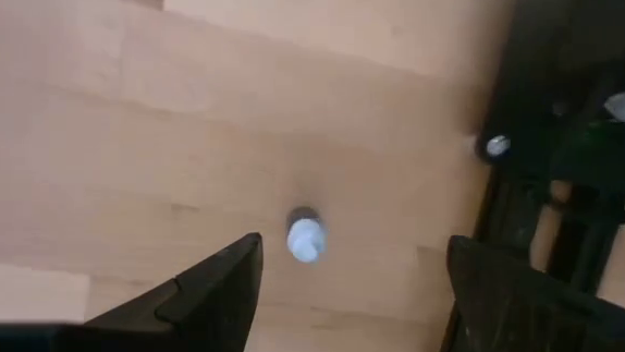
Operator: Would moving the gripper 10 centimetres in its pointing direction leave it still before the white-capped bottle at (x=304, y=235)? True or false?
Robot: False.
Operator: Would moving the gripper 10 centimetres in its pointing direction leave it still before the black frame rail at (x=524, y=198)? True or false?
Robot: False.
Operator: is the white-capped bottle at (x=304, y=235) left of the jaws
True or false?
Robot: True.
Operator: Measure the sideways offset of the black frame rail at (x=524, y=198) from the jaws.
Robot: From here, 9.9 centimetres to the right.
